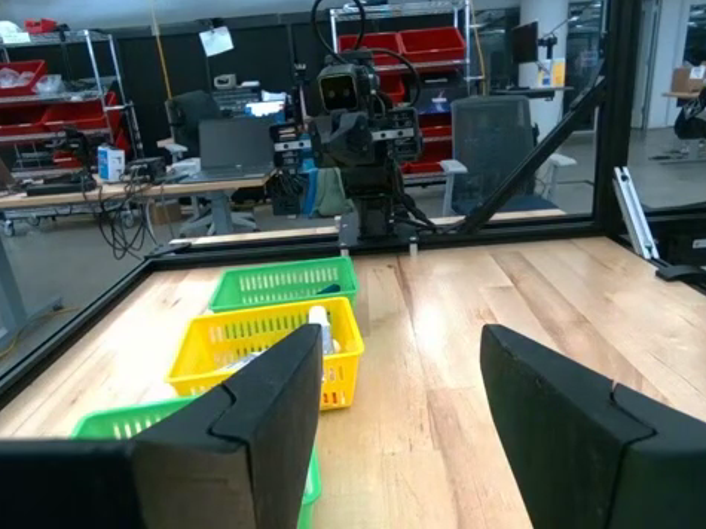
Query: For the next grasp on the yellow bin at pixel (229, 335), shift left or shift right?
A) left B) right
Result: A)
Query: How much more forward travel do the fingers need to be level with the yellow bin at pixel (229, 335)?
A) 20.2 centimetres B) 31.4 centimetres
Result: B)
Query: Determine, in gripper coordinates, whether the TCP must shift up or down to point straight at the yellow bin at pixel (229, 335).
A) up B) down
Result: B)
